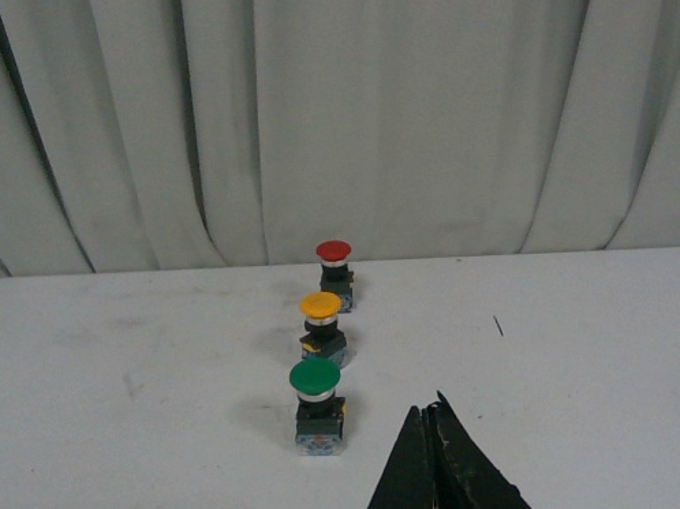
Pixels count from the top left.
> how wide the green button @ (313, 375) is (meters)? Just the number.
0.036
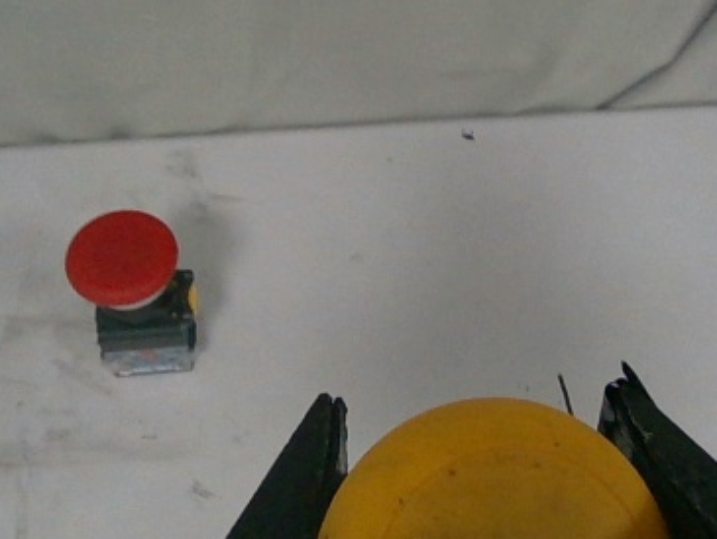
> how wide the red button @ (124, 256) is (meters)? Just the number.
0.037
